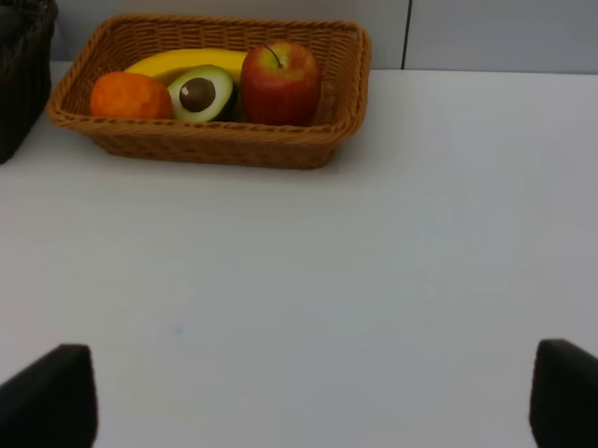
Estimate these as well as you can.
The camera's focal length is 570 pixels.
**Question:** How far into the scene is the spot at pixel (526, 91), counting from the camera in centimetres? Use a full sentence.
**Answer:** In this image, the depth of the spot at pixel (526, 91) is roughly 67.0 cm.

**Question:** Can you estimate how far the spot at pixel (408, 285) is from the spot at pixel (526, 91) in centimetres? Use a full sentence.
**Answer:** The actual distance between the spot at pixel (526, 91) and the spot at pixel (408, 285) is close to 33.0 cm.

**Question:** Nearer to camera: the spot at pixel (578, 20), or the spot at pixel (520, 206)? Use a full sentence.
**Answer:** The spot at pixel (578, 20) and the spot at pixel (520, 206) differ in depth, and the closer of them is the spot at pixel (520, 206).

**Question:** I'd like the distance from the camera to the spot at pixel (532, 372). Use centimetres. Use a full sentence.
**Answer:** The camera is separated from the spot at pixel (532, 372) by 42.8 cm.

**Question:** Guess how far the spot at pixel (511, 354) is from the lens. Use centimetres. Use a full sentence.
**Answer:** The spot at pixel (511, 354) is at a depth of 43.8 cm.

